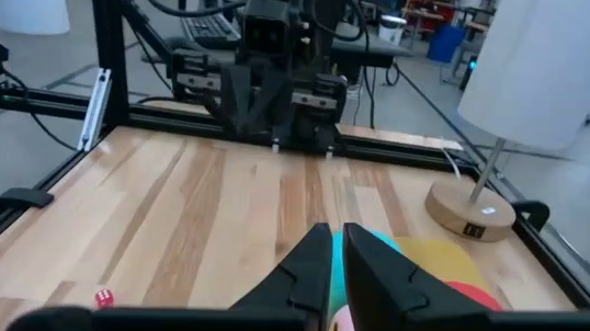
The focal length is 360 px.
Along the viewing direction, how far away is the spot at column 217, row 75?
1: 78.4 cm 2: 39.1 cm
2
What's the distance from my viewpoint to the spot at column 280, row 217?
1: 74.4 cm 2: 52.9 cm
2
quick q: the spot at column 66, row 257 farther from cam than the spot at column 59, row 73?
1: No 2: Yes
1
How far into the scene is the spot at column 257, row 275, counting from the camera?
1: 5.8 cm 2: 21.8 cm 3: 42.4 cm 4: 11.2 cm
3
